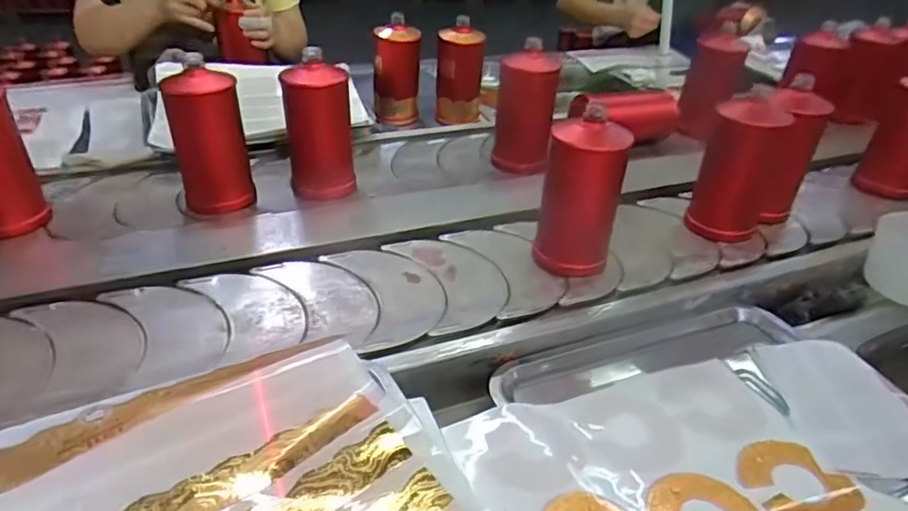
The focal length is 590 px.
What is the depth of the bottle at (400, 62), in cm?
108.8
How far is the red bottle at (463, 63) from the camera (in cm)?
109.8
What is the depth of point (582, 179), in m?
0.62
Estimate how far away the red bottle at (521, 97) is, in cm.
87.5
